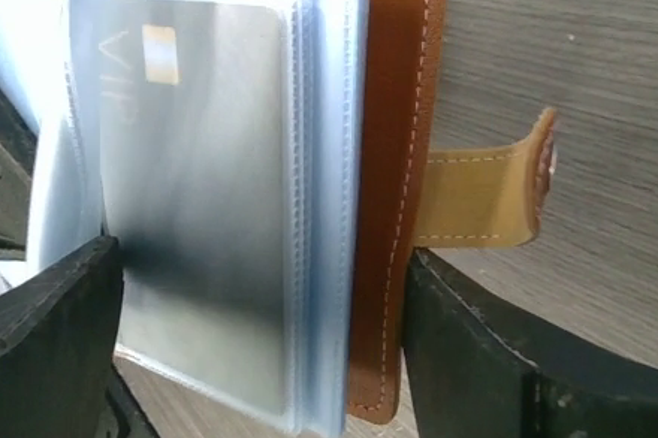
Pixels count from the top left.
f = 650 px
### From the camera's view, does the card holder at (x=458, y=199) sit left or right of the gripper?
right

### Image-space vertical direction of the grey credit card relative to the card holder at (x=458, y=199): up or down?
up

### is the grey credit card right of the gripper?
no

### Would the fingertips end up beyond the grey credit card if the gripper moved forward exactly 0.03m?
yes

